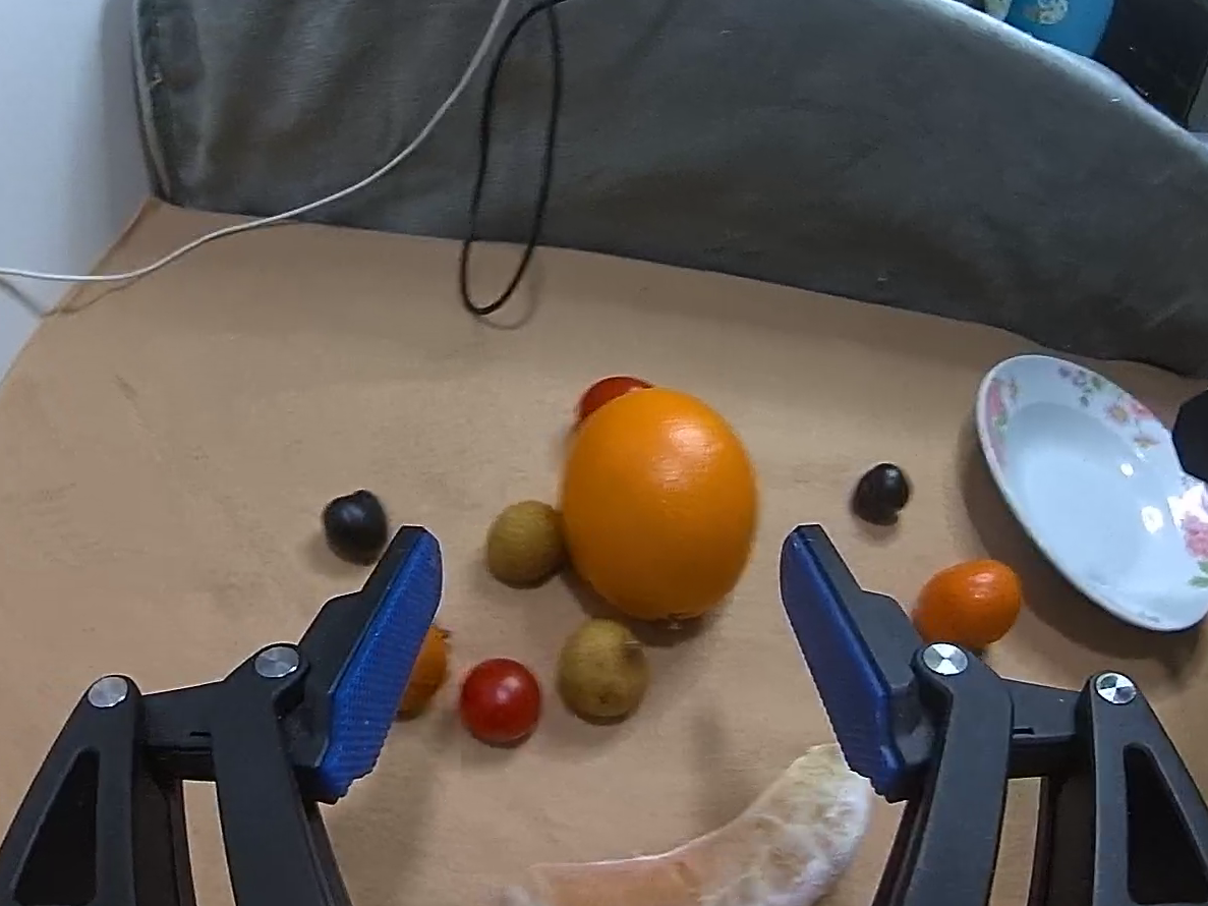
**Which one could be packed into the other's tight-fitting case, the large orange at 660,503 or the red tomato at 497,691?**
The red tomato.

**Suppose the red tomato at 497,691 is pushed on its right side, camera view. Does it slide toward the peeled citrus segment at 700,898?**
No.

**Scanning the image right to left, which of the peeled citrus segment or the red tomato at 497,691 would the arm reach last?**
The red tomato.

